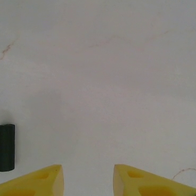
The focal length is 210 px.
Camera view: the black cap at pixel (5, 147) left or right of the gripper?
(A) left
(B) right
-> (A)
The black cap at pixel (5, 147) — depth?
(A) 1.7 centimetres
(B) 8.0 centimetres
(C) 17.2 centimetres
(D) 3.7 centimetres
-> (C)
